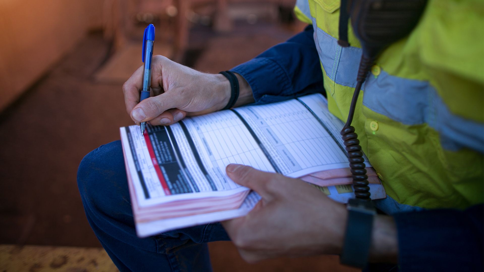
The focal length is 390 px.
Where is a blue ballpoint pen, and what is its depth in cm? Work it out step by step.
Location: (147, 64)
Opposite edges: (142, 133), (150, 24)
Size in pixels = sqrt((150 - 142)**2 + (133 - 24)**2) = 109 px
Physical size ~ 14.4 cm
Depth = focal length * physical size / size in pixels = 390 * 14.4 / 109 = 51.5 cm
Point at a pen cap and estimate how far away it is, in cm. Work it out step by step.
Location: (147, 37)
Opposite edges: (141, 60), (151, 24)
Size in pixels = sqrt((151 - 141)**2 + (60 - 24)**2) = 37 px
Physical size ~ 5.0 cm
Depth = focal length * physical size / size in pixels = 390 * 5.0 / 37 = 52.7 cm
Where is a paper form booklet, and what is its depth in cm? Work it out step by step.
Location: (224, 140)
Opposite edges: (127, 181), (340, 140)
Size in pixels = sqrt((340 - 127)**2 + (181 - 140)**2) = 217 px
Physical size ~ 25.4 cm
Depth = focal length * physical size / size in pixels = 390 * 25.4 / 217 = 45.6 cm
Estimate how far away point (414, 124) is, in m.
0.395
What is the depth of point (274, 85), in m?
0.582
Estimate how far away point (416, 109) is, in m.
0.388
